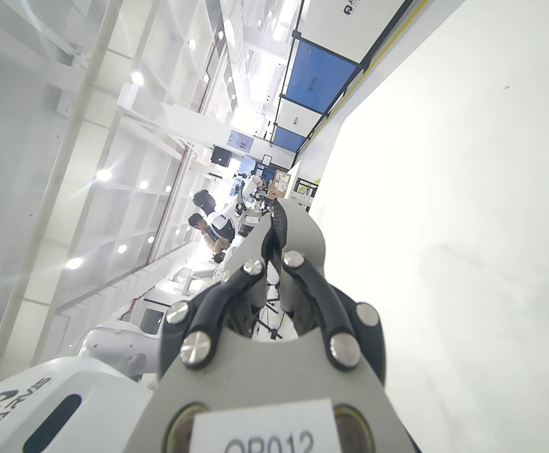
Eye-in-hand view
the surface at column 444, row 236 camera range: 21.4cm.
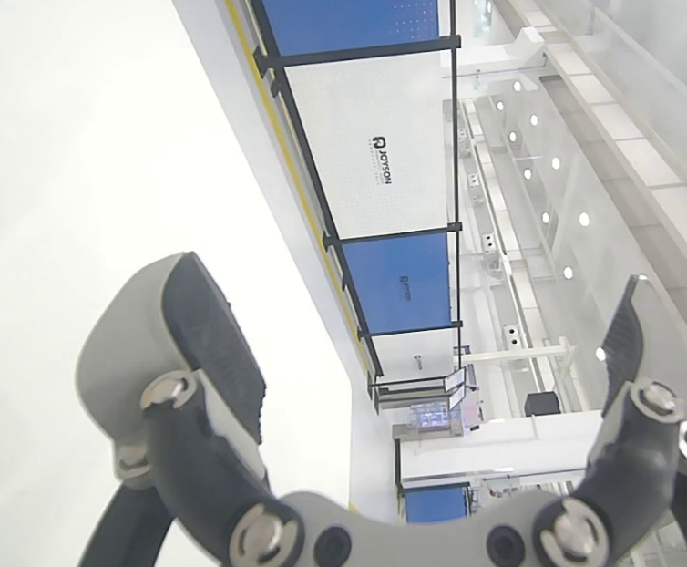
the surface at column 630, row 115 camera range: 383.6cm.
